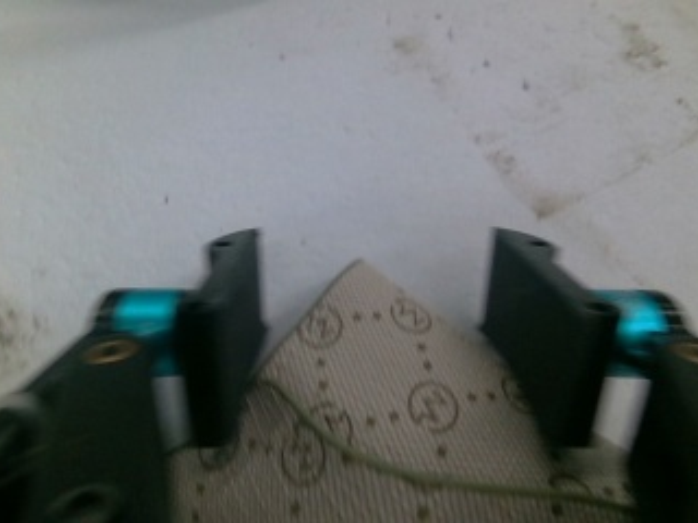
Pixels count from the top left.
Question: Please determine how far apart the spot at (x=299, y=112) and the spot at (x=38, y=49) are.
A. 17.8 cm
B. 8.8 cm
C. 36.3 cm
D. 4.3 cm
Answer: B.

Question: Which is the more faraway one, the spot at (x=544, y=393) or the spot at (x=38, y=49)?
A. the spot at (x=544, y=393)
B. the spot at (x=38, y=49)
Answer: B.

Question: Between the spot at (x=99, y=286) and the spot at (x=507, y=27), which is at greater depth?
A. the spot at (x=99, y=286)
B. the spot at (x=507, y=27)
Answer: B.

